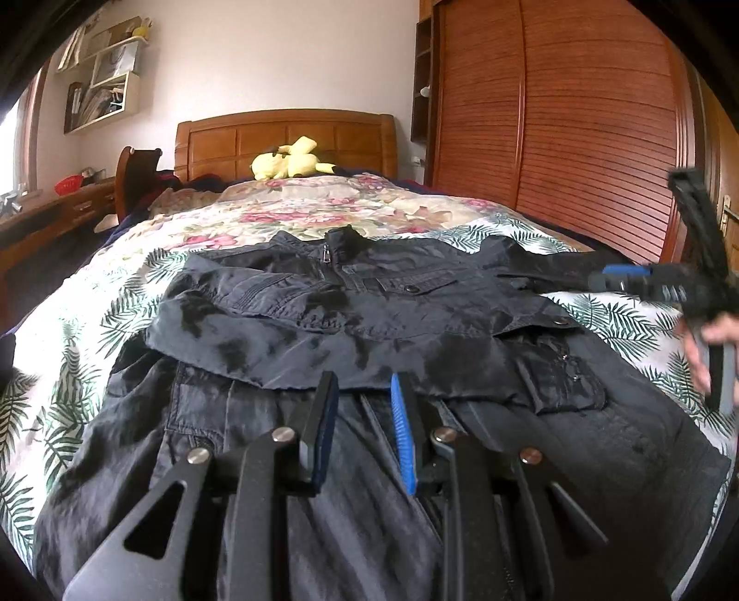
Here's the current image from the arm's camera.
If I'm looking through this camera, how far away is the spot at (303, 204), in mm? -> 1117 mm
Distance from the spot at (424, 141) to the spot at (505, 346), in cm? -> 196.3 cm
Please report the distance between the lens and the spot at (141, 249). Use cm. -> 56.7 cm
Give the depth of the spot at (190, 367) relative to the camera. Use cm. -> 21.3 cm
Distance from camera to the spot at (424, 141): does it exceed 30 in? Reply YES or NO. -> YES
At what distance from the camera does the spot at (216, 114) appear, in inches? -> 52.6 in
